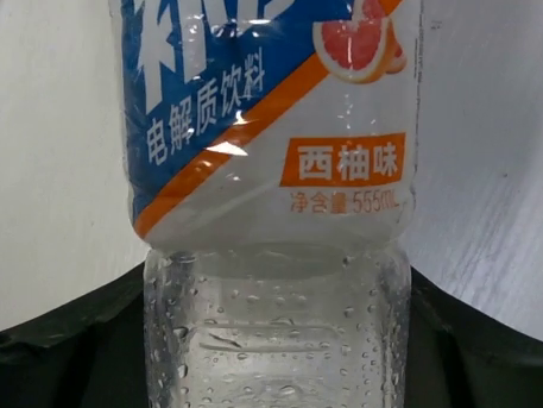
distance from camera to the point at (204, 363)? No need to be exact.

95 millimetres.

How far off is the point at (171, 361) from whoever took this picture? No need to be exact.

98 millimetres.

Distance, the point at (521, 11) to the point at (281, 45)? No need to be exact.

98 millimetres.

